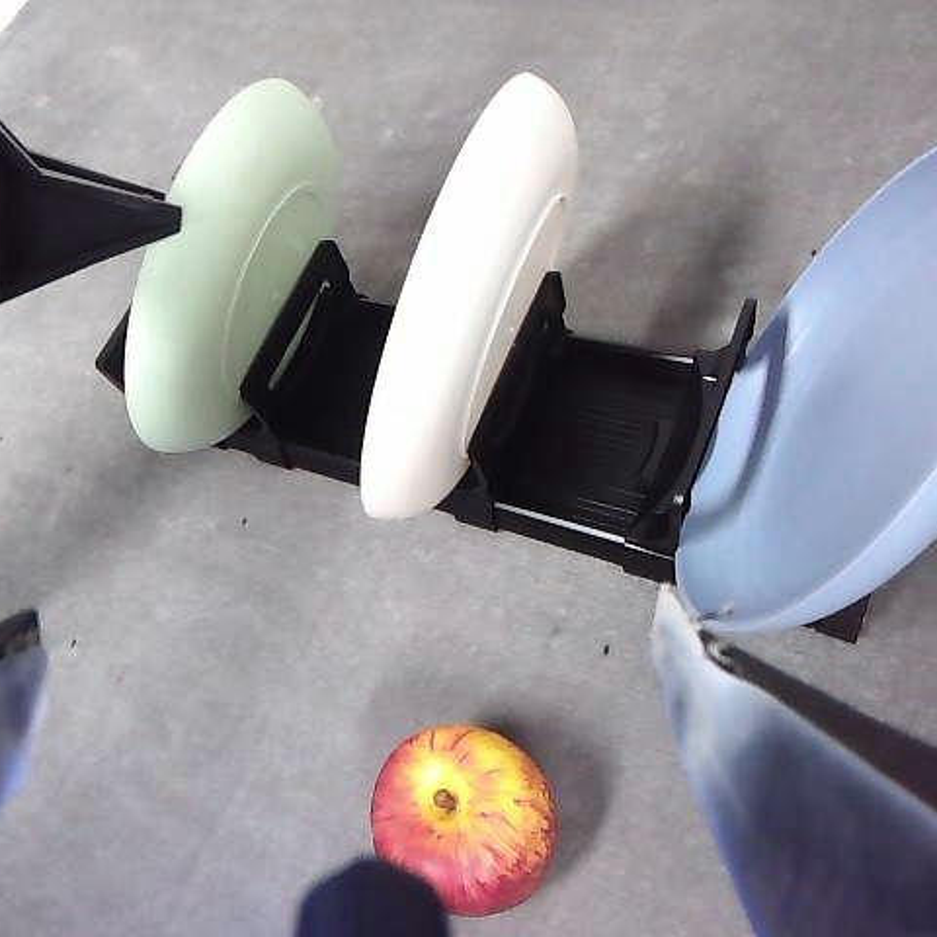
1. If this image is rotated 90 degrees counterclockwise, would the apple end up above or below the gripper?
Above.
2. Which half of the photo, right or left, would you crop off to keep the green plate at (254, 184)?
Right.
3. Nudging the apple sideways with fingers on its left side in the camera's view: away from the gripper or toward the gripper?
Away from the gripper.
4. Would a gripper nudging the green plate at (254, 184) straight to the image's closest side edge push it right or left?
Left.
